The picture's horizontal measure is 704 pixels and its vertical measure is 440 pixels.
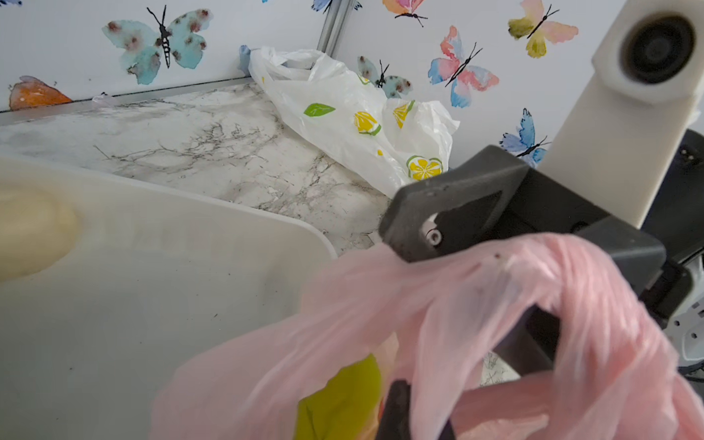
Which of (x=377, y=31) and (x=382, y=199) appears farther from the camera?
(x=377, y=31)

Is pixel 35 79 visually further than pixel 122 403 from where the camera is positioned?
Yes

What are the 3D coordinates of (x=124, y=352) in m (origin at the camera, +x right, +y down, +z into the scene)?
(-0.181, 0.100, 0.313)

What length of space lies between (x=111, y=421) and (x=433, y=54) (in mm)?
730

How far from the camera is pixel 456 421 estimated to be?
8.6cm

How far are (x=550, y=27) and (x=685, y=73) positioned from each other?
64.2 centimetres

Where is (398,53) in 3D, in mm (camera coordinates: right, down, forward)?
(111, -358, 746)

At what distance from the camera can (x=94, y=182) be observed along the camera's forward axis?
0.326m

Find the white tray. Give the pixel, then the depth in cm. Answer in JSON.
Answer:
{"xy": [131, 313], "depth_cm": 33.4}

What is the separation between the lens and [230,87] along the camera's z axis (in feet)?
2.004

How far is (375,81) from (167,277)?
62.1 cm

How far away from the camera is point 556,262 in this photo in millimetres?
75

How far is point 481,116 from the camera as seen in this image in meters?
0.703

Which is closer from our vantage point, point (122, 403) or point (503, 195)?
point (503, 195)

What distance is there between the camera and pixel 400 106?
600 millimetres

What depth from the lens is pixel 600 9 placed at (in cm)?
51.5

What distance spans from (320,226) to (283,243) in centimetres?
10.4

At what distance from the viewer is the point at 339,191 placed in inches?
21.61
